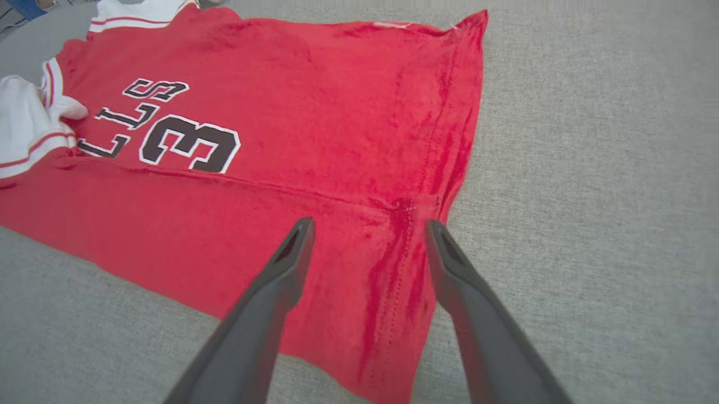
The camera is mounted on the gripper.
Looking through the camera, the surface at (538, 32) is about 0.210m away.
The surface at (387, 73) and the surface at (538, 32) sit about 0.128m from each other.
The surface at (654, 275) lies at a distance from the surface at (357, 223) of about 0.152m.
